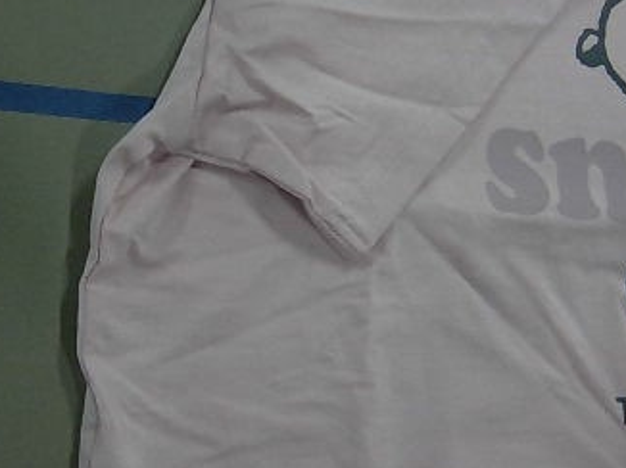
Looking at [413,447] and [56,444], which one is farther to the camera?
[413,447]

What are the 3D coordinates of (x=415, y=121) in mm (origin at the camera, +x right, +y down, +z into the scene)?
(38, -42, 334)

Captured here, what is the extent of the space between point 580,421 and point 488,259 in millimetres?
68

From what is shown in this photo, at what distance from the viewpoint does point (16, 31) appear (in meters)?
0.294

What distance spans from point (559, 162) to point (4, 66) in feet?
0.685

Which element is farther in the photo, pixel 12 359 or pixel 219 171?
pixel 219 171

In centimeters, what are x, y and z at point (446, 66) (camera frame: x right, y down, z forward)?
(5.1, -6.4, 34.2)

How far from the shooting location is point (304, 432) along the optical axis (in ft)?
1.015

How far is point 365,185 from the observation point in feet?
1.064

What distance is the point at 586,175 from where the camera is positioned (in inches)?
13.93

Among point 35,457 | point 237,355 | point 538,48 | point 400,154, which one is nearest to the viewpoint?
point 35,457

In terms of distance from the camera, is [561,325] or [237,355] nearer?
[237,355]

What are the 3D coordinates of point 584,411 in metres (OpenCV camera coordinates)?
(0.100, 0.065, 0.342)

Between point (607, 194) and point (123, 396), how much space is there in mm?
199

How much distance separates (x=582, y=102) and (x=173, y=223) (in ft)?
0.558

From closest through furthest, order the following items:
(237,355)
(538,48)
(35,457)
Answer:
(35,457)
(237,355)
(538,48)

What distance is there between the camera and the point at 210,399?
11.81 inches

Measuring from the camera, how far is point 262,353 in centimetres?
30.7

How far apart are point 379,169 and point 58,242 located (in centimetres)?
11.7

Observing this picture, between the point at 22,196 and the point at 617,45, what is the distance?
9.49 inches

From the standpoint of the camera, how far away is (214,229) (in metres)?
0.307

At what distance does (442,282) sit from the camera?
0.331m

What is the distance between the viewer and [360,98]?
0.329 meters
